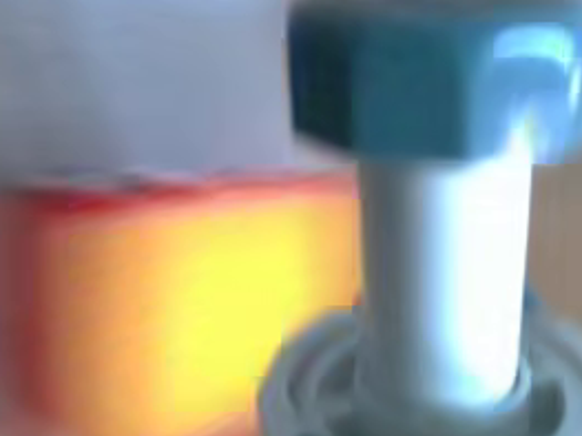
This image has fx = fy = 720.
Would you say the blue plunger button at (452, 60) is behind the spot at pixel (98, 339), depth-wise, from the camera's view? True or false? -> False
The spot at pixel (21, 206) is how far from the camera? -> I'd say 247 millimeters.
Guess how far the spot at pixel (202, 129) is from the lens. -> It's about 312 millimeters away.
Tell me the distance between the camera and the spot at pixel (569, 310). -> About 723 millimeters.
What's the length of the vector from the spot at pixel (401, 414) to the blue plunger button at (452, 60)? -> Straight line: 37 millimeters.
